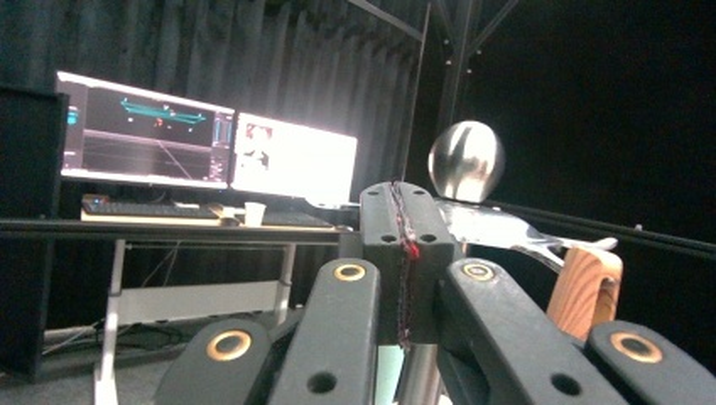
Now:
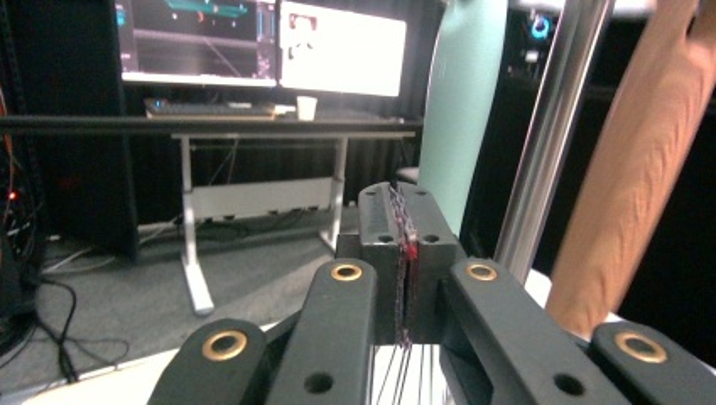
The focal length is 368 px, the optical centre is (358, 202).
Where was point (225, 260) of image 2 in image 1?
[148, 373]
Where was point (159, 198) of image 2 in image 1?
[79, 301]
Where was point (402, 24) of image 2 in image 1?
[354, 140]
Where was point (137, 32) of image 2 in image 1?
[87, 132]
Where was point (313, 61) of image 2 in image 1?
[266, 167]
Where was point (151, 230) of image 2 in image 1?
[63, 336]
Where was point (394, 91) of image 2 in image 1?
[344, 199]
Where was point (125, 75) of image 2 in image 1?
[66, 171]
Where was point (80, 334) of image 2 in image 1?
out of view
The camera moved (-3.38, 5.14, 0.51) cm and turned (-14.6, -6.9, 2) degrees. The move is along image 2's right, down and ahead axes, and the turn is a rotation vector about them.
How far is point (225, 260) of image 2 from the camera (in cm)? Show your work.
In image 1: (148, 373)
Lens distortion: small
With the camera's turn undone = (148, 373) rotated by (14.6, 6.9, -2) degrees = (220, 268)
Shift in y = 268 - 260 = 8 px, too small to triangulate
Depth by eye: about 181.0 cm
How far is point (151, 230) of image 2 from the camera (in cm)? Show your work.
In image 1: (63, 336)
Lens distortion: small
With the camera's turn undone = (63, 336) rotated by (14.6, 6.9, -2) degrees = (146, 238)
Shift in y = 238 - 230 = 8 px, too small to triangulate
Depth by eye: about 197.3 cm
